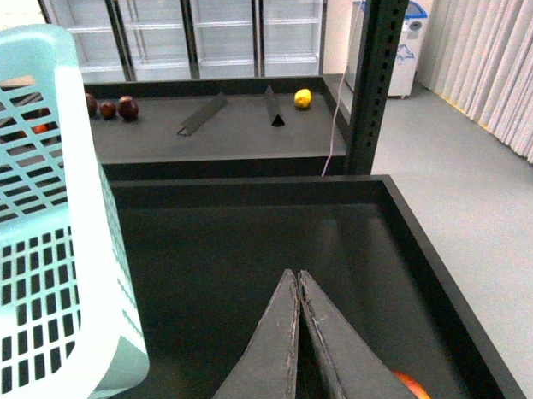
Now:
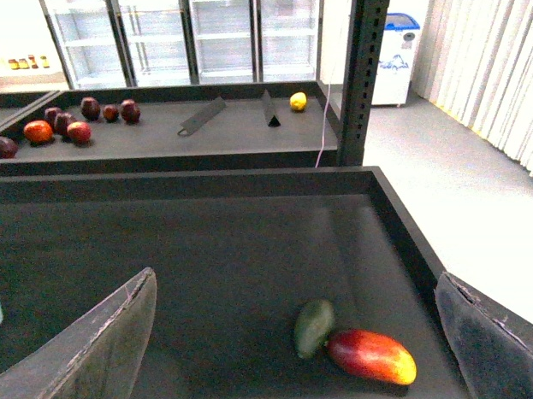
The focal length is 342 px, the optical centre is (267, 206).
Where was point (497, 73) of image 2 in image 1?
[506, 65]
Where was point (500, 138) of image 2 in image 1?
[507, 133]
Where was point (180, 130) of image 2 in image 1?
[180, 129]
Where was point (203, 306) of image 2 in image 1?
[207, 332]
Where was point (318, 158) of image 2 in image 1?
[326, 164]
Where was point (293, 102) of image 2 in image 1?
[297, 98]
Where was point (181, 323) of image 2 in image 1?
[184, 351]
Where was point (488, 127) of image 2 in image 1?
[495, 121]
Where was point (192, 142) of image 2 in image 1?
[192, 143]
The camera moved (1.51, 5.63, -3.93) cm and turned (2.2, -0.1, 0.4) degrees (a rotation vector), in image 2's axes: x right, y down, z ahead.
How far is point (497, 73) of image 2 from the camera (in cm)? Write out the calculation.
In image 1: (506, 65)
Lens distortion: small
With the camera's turn undone = (506, 65) rotated by (-2.2, 0.1, -0.4) degrees = (502, 78)
Shift in x = 502 - 497 = 5 px, too small to triangulate
Estimated depth ≈ 259.8 cm
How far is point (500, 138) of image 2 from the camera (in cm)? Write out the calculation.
In image 1: (507, 133)
Lens distortion: small
With the camera's turn undone = (507, 133) rotated by (-2.2, 0.1, -0.4) degrees = (506, 145)
Shift in y = 145 - 138 = 7 px, too small to triangulate
Estimated depth ≈ 260.1 cm
